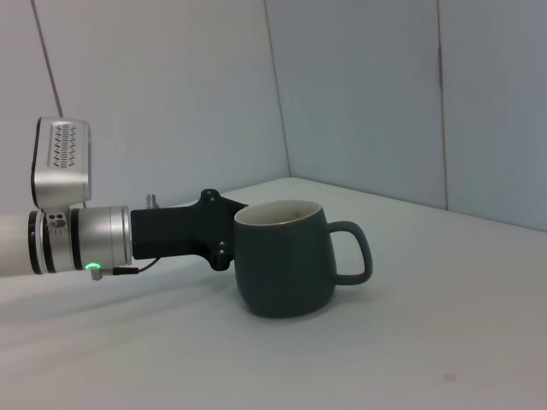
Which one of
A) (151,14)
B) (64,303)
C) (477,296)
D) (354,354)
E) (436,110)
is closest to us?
(354,354)

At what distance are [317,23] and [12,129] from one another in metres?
0.49

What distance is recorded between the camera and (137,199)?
87.6 centimetres

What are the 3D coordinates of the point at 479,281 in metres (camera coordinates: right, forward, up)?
(0.186, 0.484, -0.070)

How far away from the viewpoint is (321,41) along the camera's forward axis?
822mm

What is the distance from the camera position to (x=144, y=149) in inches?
34.14

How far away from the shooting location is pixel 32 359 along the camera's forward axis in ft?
1.49

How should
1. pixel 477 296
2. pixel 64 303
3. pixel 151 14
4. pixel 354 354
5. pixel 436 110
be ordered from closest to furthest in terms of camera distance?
pixel 354 354, pixel 477 296, pixel 64 303, pixel 436 110, pixel 151 14

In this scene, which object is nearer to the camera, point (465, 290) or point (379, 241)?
point (465, 290)

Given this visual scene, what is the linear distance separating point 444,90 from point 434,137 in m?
0.06

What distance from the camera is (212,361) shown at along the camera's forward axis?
410mm

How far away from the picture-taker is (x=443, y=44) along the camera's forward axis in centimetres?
62.4

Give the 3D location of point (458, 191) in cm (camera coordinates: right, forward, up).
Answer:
(22.8, 66.3, 1.8)

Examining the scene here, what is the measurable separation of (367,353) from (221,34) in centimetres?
67.1

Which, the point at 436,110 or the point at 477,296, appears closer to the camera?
the point at 477,296

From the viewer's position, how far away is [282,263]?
1.480 ft

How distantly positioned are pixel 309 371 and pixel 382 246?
249 millimetres

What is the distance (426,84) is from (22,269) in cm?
50.5

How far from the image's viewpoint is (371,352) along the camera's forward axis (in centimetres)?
39.5

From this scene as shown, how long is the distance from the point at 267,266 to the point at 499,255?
0.25 meters

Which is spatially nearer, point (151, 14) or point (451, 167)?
point (451, 167)

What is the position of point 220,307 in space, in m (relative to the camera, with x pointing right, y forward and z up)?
(-0.056, 0.498, -0.098)

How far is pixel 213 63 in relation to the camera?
0.90m
